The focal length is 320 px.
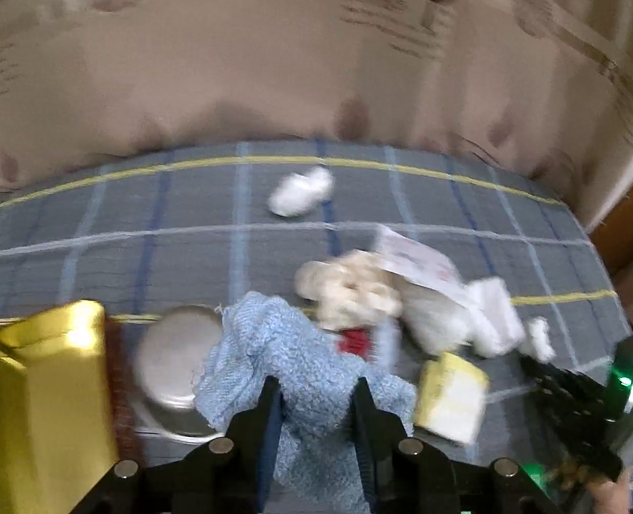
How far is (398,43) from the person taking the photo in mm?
309

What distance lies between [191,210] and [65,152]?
248 millimetres

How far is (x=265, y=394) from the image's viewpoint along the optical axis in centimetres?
10.1

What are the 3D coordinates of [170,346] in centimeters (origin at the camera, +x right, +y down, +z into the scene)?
(-11.2, 6.6, 21.8)

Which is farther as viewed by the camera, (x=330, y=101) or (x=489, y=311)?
(x=330, y=101)

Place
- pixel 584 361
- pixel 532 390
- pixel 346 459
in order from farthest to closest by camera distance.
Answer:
1. pixel 584 361
2. pixel 532 390
3. pixel 346 459

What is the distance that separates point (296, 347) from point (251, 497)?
6.9 cm

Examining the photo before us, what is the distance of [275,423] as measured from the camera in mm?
97

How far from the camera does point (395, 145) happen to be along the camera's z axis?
17.98 inches

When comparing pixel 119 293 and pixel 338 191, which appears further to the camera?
pixel 338 191

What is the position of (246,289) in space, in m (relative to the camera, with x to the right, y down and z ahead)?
(-0.068, 0.031, 0.304)

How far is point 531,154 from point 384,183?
342mm

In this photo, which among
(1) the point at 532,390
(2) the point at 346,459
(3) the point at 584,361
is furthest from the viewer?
(3) the point at 584,361

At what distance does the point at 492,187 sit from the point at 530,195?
0.350 ft

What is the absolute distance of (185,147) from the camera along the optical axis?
0.398 meters

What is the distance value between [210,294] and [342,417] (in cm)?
21.9

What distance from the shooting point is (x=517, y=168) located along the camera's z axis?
517 millimetres

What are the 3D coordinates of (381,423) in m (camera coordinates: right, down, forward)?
(0.020, 0.050, 0.085)

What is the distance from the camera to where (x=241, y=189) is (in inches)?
14.97

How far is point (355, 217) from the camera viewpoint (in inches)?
14.93

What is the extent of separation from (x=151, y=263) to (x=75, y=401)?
16.4 centimetres

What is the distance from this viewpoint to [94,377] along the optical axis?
0.735 ft

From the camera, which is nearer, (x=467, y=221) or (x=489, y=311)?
(x=489, y=311)
